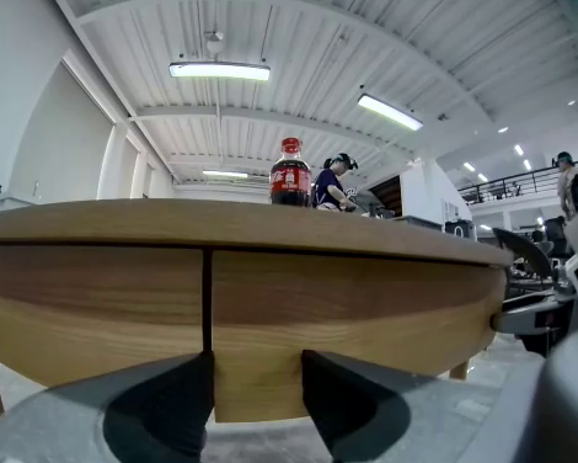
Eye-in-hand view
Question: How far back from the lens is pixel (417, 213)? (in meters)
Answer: 4.036

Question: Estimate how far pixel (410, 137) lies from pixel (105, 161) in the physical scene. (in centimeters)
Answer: 551.2

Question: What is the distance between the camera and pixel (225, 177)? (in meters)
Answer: 5.275

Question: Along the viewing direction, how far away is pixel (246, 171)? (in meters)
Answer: 5.151

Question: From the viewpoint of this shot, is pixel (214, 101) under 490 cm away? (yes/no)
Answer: Yes

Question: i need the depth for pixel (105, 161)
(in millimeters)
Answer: 2058

